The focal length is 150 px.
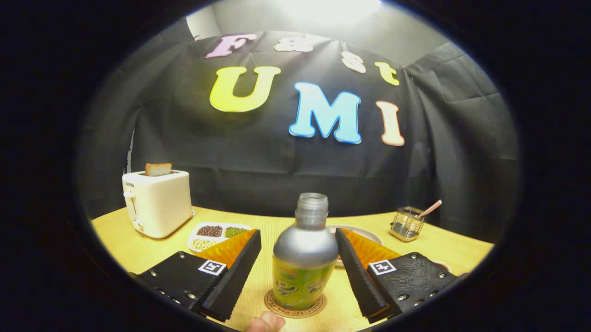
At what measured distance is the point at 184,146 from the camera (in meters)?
0.474

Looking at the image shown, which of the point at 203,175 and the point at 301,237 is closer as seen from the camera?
the point at 301,237

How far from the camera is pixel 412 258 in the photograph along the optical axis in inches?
2.55

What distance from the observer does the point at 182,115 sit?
1.506 feet

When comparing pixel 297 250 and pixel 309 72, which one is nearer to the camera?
pixel 297 250

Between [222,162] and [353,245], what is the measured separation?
0.536m

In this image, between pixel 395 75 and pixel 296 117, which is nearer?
pixel 296 117

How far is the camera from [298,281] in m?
0.100

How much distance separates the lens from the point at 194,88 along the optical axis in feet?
1.498

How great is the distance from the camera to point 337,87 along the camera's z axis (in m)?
0.587

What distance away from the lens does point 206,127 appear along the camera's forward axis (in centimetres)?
49.0

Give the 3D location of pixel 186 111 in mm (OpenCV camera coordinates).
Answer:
(-493, -298, 462)

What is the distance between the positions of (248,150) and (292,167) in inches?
7.04

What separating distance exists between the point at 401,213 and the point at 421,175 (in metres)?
0.531

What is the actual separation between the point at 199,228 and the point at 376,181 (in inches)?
27.49

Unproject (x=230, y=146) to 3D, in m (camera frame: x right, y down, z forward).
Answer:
(-0.263, -0.109, 0.514)

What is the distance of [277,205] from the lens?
0.556 metres
